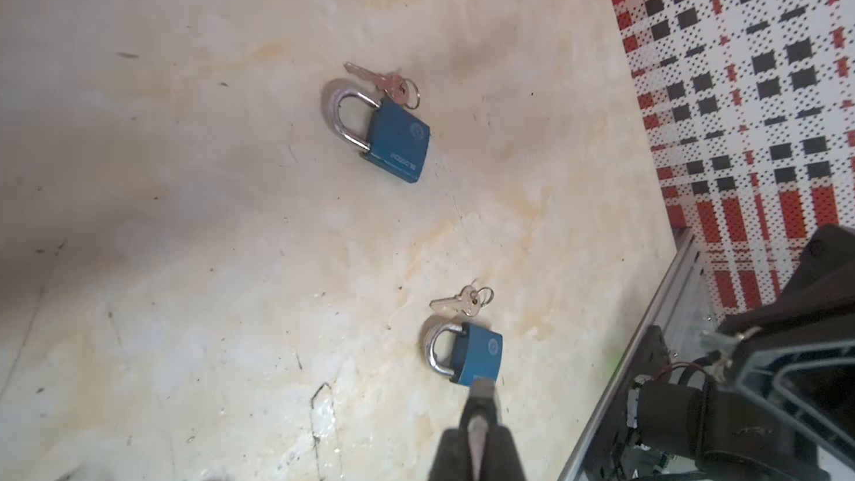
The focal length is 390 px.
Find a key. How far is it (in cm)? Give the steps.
Position in the image: (392, 83)
Endpoints: (345, 63), (419, 98)
Apparent span = √((419 - 345)² + (98 - 63)²) = 82 px
Actual span ≈ 5.0 cm
Depth = focal length × actual span / apparent span = 390 × 5.0 / 82 = 23.8 cm
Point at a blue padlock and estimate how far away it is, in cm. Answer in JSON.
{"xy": [476, 350], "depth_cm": 26.2}
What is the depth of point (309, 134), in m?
0.209
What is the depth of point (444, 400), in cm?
25.9
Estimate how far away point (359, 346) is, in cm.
21.9
